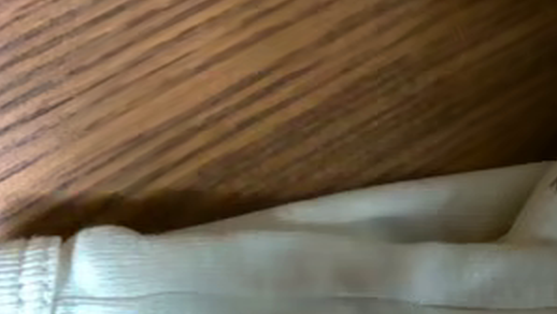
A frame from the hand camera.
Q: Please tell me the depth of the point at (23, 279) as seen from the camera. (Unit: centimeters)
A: about 8.3 centimeters
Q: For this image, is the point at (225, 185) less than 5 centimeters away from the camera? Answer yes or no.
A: no
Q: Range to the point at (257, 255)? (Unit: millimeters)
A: about 94 millimeters
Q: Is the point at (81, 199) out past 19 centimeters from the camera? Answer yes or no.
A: no
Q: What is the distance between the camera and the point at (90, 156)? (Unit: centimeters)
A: about 9.9 centimeters
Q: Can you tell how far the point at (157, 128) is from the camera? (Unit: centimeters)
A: about 10.0 centimeters
